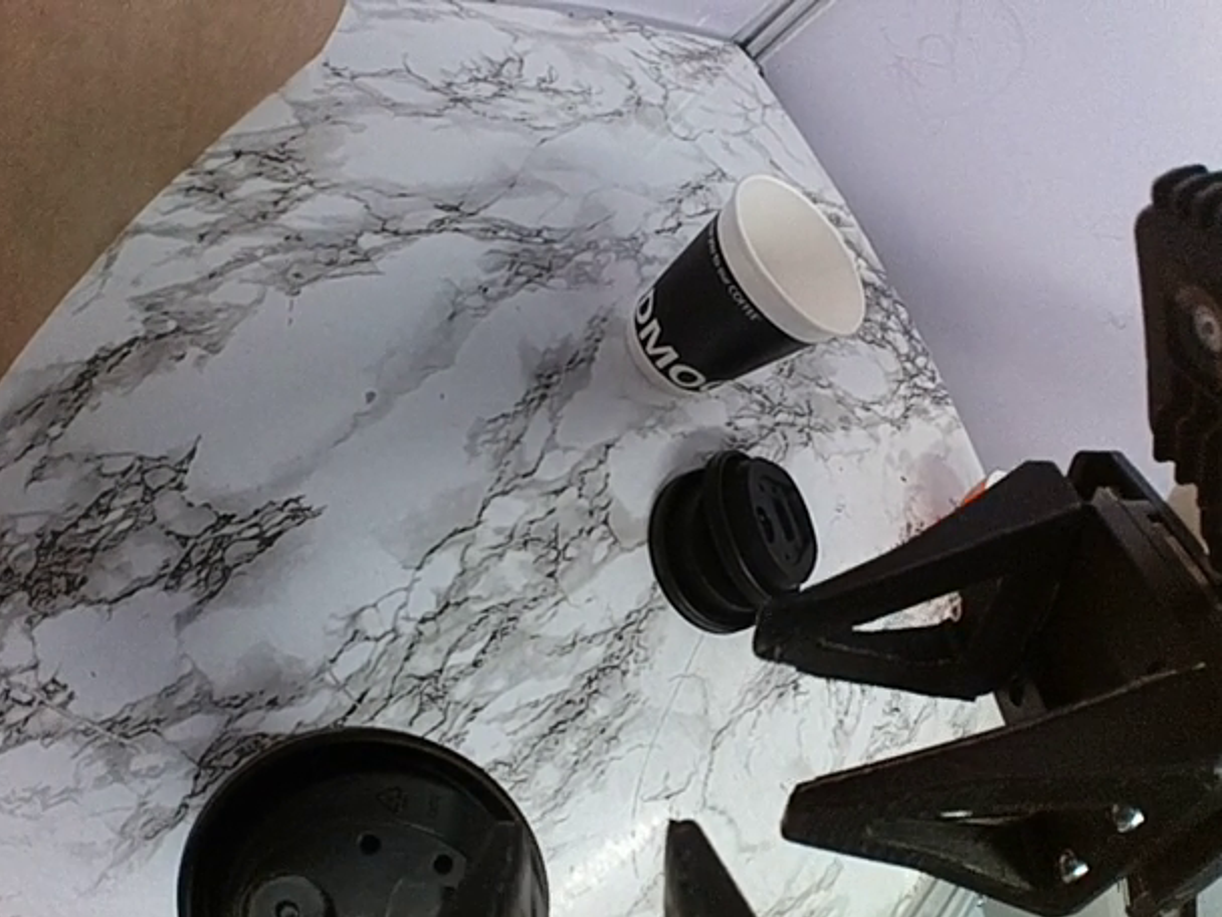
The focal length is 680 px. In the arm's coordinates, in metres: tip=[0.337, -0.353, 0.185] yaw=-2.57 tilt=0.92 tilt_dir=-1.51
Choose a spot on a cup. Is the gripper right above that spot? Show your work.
Cup: pixel (764, 286)
Going straight down, the gripper lands at: (465, 811)
Error right in the image ≈ 0.132 m
Error up in the image ≈ 0.197 m
Image right, in the arm's axes = (cos(yaw), sin(yaw)) = (cos(-2.57), sin(-2.57)) = (-0.841, -0.541)
Image up, in the arm's axes = (-sin(yaw), cos(yaw)) = (0.541, -0.841)
Move = error right * image right + error up * image up = 0.132 * (-0.841, -0.541) + 0.197 * (0.541, -0.841) = (-0.004, -0.237) m
New position = tip + move = (0.337, -0.353) + (-0.004, -0.237) = (0.333, -0.590) m
Length of the move = sqrt((-0.004)^2 + (-0.237)^2) = 0.237 m
Lined up (within 0.02 m)? 0.237 >= 0.02, so no
